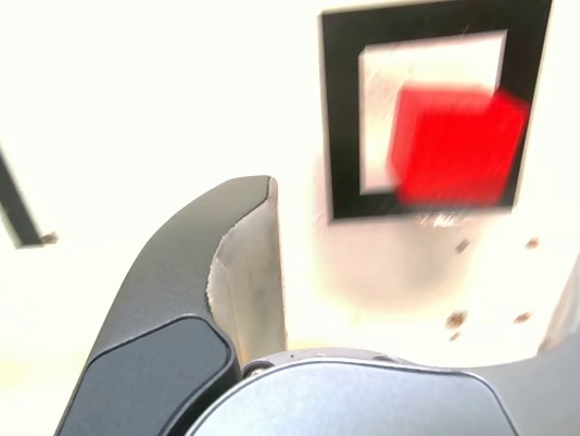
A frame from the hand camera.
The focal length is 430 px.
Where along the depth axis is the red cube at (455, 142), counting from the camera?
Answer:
approximately 17.0 centimeters
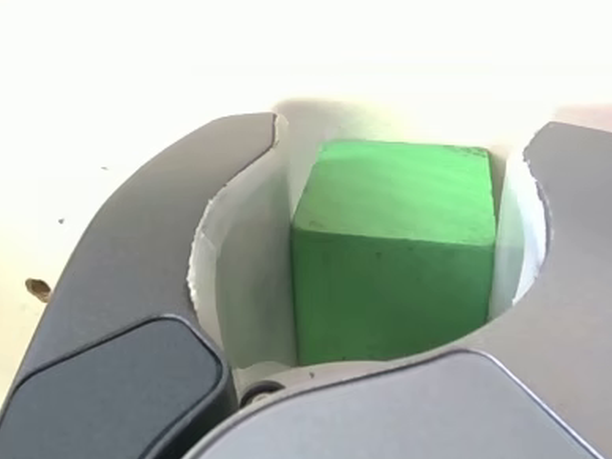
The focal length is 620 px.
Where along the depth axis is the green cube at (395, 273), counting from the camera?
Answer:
approximately 11.5 centimeters
